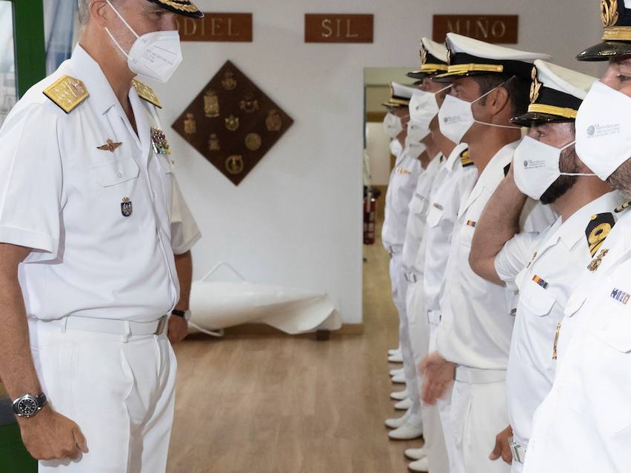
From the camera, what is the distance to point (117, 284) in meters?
1.87

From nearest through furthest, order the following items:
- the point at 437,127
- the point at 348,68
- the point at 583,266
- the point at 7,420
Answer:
the point at 583,266 < the point at 7,420 < the point at 437,127 < the point at 348,68

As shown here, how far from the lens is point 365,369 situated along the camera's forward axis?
17.9ft

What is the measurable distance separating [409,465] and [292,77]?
3402 millimetres

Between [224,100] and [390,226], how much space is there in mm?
1883

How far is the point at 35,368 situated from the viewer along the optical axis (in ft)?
6.10

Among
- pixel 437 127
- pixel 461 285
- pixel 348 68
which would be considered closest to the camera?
pixel 461 285

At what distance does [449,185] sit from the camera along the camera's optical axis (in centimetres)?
315

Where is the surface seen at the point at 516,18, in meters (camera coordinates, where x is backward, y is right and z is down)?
(-6.02, 1.53, -1.67)

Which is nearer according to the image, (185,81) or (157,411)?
(157,411)

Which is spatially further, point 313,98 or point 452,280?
point 313,98

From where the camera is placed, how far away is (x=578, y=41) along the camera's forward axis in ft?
19.6

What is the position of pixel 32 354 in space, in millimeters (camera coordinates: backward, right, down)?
(-1835, -619, 257)

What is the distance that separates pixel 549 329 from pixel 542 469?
1.99ft

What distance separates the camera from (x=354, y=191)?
635 centimetres

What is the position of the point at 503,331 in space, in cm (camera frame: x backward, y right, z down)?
(-235, 56, 28)

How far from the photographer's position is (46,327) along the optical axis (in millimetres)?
1868

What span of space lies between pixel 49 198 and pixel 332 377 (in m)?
3.73

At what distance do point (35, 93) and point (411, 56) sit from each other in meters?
4.61

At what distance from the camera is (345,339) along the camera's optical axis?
6.22m

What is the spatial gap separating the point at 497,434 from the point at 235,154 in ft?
14.5

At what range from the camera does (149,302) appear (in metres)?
1.92

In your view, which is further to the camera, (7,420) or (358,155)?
(358,155)
